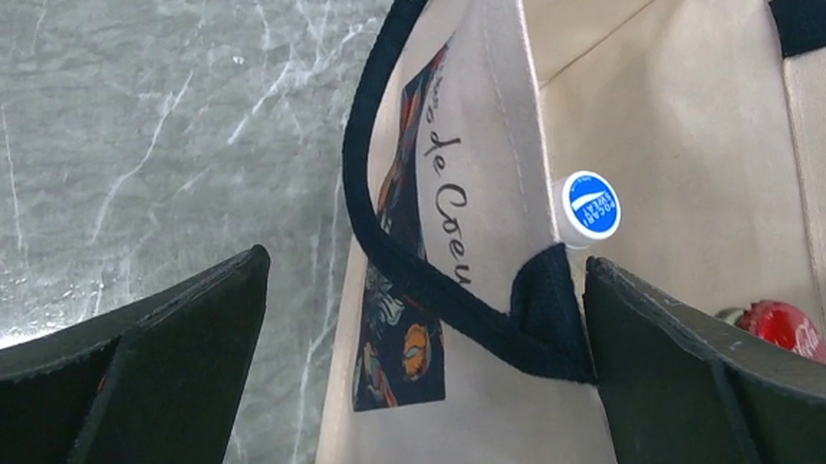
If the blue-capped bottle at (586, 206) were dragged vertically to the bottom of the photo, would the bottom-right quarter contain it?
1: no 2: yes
2
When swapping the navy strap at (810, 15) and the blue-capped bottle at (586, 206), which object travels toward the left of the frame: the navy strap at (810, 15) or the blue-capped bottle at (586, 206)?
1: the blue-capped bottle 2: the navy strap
2
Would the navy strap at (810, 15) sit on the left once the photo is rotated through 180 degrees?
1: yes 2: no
1
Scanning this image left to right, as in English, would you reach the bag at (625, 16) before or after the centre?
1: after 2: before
1
